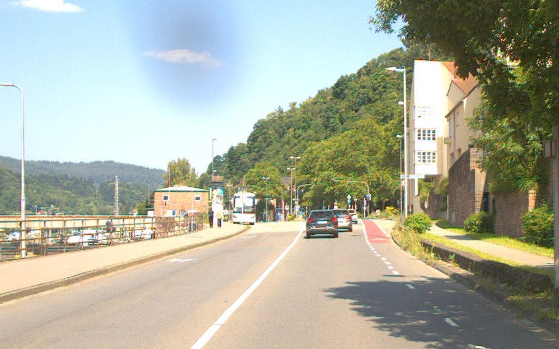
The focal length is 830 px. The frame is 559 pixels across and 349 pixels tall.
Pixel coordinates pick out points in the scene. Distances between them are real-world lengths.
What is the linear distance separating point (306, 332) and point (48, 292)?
8.95 meters

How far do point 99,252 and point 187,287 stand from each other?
12864 mm

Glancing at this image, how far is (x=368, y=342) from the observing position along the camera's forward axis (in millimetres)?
9566

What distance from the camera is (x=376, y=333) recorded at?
10.3 meters

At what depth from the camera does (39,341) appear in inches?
405

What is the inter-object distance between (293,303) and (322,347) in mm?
4350

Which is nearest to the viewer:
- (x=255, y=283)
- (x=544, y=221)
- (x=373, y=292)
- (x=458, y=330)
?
(x=458, y=330)

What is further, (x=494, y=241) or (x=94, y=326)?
(x=494, y=241)

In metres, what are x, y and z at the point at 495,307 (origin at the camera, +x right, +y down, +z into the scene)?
(3.47, 2.03, 13.14)

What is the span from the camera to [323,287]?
54.5 ft

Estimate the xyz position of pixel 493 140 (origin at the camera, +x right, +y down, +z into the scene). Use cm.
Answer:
(835, -127, 3219)

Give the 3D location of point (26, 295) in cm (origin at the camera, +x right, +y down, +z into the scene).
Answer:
(-496, 228, 1675)

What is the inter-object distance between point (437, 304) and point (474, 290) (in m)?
2.68

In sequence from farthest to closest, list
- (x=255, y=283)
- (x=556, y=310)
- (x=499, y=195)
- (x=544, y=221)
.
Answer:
(x=499, y=195) > (x=544, y=221) > (x=255, y=283) > (x=556, y=310)

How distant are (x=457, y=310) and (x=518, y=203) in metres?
21.6

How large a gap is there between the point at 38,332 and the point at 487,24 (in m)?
7.50

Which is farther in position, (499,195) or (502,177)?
(499,195)

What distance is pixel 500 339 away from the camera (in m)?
9.84

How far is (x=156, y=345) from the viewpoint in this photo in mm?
9771

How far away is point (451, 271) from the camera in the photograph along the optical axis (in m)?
20.4

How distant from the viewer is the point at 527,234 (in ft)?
104

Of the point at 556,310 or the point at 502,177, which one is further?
the point at 502,177

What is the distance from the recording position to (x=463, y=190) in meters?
47.3
